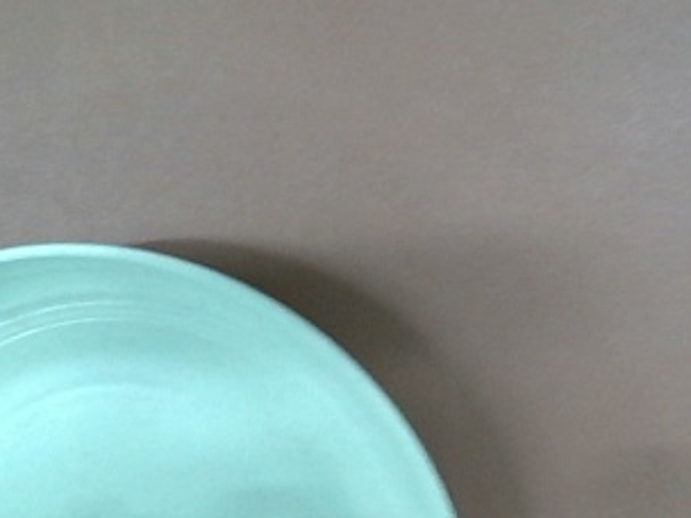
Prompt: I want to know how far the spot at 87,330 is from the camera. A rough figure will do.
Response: Approximately 247 millimeters

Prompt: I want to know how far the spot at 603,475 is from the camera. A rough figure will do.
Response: Approximately 230 millimeters

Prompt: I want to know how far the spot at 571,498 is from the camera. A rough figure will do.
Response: Approximately 232 millimeters

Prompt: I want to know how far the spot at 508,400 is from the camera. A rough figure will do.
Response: Approximately 234 millimeters

